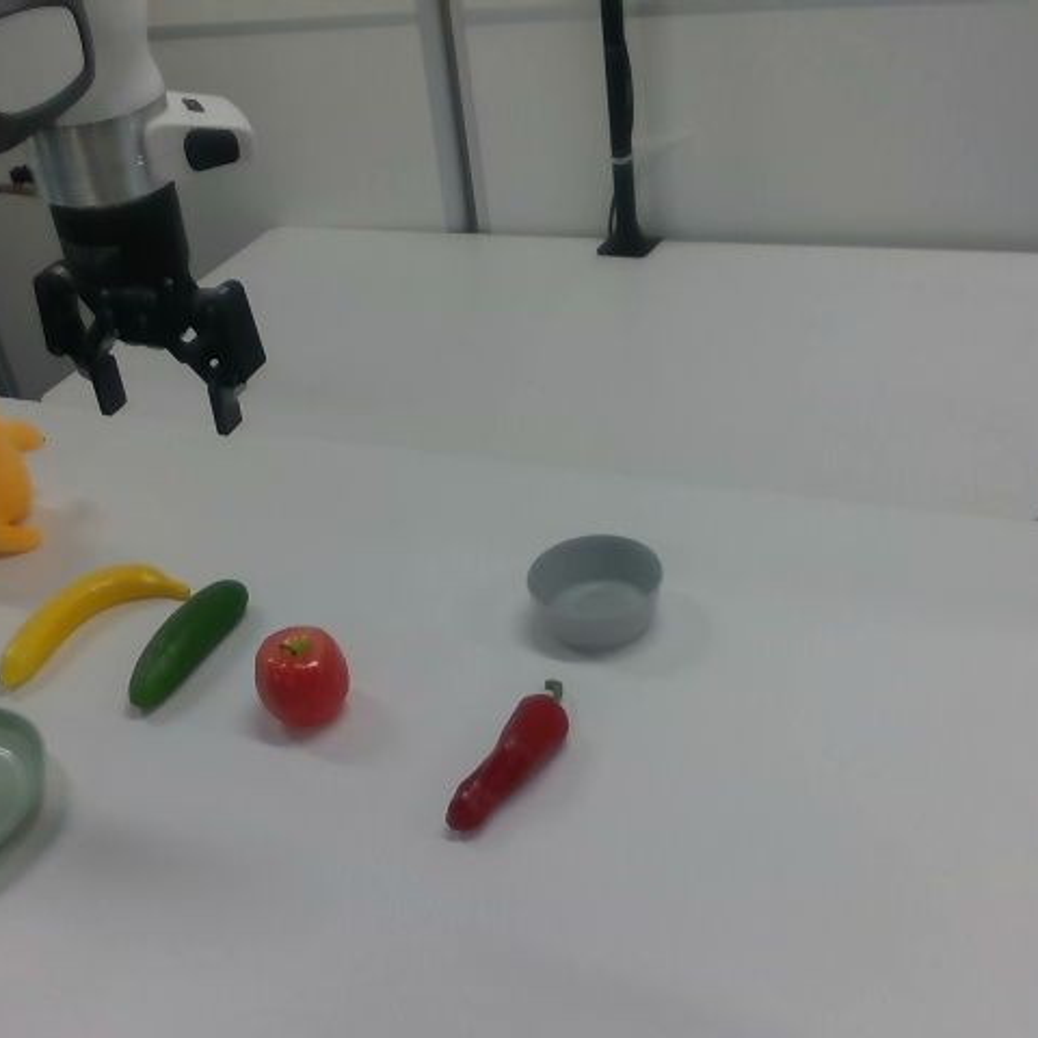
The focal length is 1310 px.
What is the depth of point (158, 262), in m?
0.789
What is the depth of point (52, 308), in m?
0.852
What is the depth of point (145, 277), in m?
0.788
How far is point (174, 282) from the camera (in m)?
0.803
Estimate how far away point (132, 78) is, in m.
0.729
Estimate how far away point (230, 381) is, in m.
0.836
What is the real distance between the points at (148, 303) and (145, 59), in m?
0.148
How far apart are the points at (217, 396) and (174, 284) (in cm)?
7.9
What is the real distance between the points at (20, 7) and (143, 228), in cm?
15.8
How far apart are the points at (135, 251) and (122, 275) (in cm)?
1.7
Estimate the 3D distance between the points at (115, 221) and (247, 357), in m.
0.118
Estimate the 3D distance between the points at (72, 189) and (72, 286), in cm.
11.0
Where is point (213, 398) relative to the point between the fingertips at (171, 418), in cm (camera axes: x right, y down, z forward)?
3.5, -0.9, -4.2
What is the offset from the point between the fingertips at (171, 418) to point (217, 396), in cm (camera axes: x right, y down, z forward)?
3.8, -1.1, -4.3
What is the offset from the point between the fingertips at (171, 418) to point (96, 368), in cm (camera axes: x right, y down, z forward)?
-4.9, -3.2, -1.0
